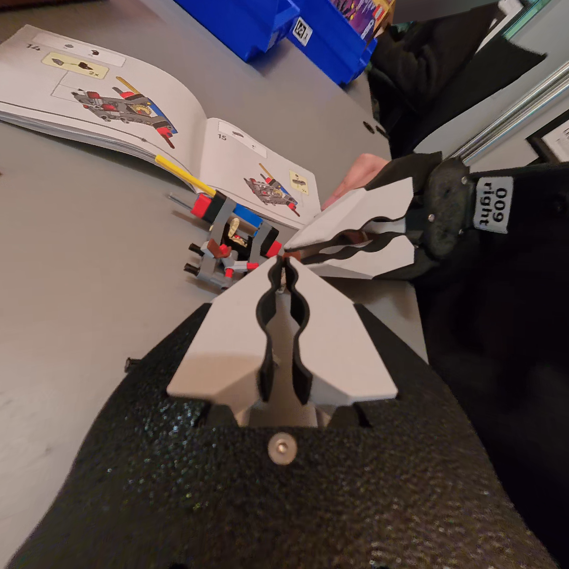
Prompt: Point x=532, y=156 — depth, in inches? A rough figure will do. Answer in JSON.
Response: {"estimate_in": 95}

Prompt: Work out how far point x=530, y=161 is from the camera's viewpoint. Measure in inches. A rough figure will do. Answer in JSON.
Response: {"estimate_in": 96}

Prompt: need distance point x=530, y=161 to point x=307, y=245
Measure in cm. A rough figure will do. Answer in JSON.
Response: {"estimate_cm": 360}

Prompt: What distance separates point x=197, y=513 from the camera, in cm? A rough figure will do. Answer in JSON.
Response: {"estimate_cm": 4}

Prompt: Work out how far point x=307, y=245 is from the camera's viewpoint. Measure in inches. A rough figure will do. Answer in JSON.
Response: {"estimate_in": 6}

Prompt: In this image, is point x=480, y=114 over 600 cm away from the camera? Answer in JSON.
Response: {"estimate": false}

